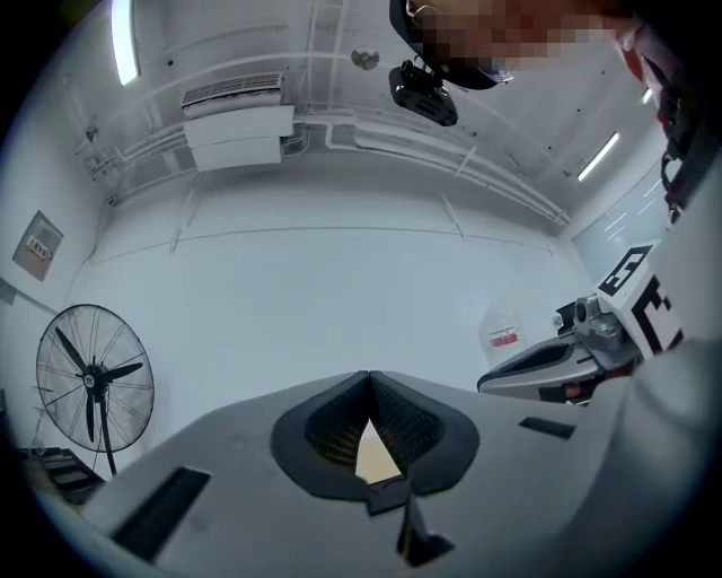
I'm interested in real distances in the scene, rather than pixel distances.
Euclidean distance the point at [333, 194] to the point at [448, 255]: 1086 mm
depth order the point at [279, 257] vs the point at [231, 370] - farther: the point at [279, 257]
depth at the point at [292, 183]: 1320 mm
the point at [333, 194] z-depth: 1332 mm
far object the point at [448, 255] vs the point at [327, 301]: the point at [448, 255]
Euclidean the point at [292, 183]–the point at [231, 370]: 1501 mm
